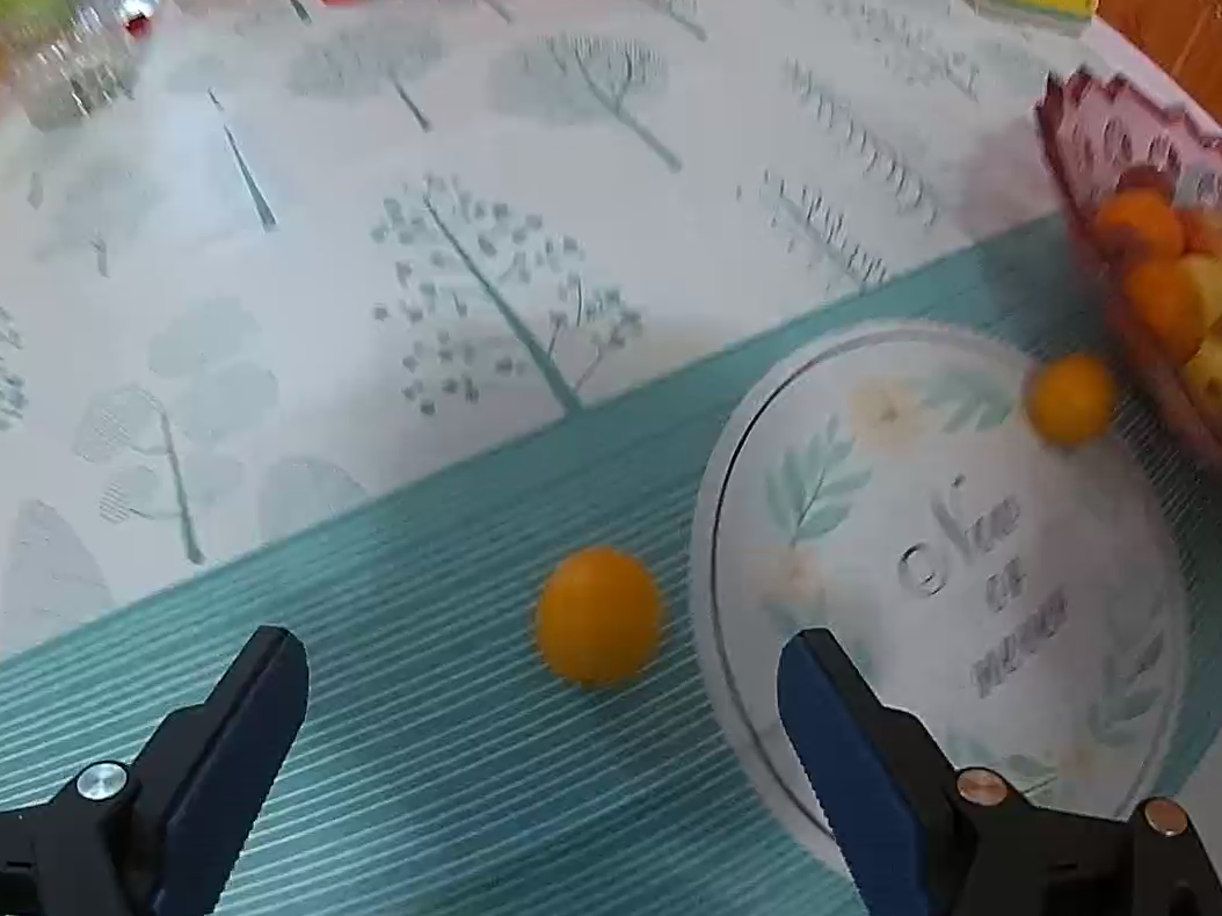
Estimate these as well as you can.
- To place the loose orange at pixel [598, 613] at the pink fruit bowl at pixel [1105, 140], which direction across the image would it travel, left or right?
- Right
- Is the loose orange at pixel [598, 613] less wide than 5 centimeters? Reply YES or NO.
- YES
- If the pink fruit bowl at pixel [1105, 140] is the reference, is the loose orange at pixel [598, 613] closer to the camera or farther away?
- Closer
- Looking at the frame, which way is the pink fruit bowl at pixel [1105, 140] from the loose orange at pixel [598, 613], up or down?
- Up
